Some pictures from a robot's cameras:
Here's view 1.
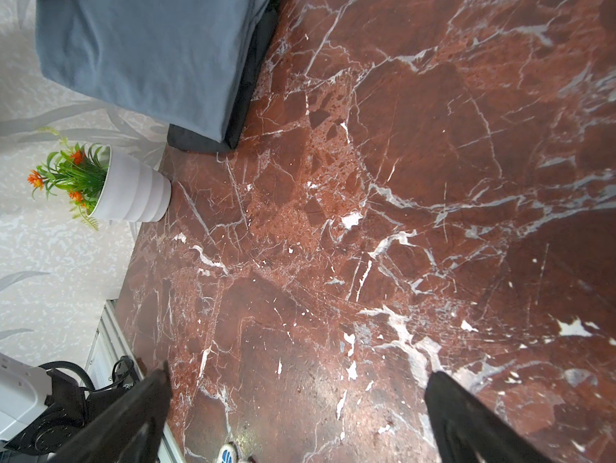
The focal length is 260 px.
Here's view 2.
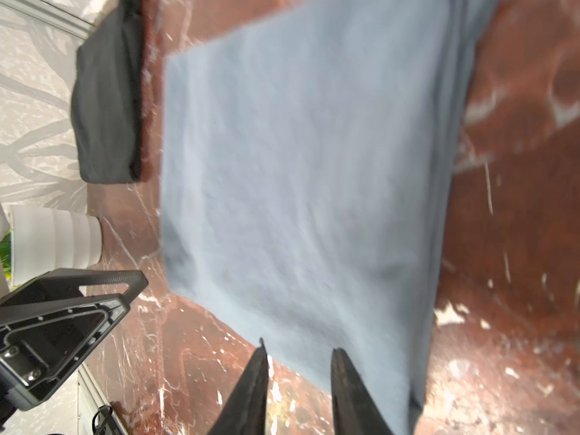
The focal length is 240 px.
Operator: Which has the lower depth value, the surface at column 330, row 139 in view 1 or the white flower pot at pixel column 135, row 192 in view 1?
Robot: The surface at column 330, row 139 in view 1
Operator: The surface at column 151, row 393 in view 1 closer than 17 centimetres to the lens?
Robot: Yes
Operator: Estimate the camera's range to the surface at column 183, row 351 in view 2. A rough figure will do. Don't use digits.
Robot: Twenty-nine centimetres
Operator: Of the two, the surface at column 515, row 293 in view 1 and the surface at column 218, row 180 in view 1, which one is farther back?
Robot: The surface at column 218, row 180 in view 1
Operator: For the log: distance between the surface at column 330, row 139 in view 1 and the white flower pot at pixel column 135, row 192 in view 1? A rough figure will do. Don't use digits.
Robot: Thirty-eight centimetres
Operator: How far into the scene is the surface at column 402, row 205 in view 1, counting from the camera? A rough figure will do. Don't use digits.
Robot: Twenty-two centimetres
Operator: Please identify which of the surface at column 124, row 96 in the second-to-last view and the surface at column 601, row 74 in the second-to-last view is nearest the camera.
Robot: The surface at column 601, row 74 in the second-to-last view
